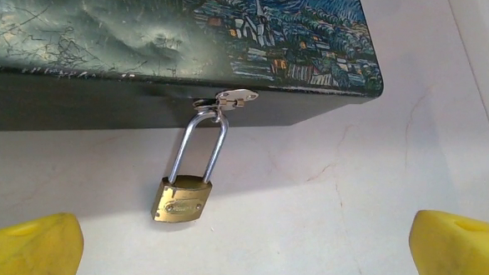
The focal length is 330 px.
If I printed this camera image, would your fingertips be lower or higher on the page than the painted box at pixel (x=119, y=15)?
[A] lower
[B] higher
A
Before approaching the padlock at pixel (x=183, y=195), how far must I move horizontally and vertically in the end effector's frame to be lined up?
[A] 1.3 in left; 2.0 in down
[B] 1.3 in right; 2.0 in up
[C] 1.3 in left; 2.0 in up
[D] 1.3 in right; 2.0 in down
A
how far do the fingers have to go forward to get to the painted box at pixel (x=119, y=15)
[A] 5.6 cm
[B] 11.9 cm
A
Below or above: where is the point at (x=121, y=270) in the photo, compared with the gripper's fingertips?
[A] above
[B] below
B
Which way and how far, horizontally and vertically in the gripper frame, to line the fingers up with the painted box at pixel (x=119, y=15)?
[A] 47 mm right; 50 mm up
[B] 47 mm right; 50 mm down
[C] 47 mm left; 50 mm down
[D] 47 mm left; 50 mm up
D
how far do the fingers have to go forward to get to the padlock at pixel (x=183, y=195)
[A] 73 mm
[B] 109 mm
A
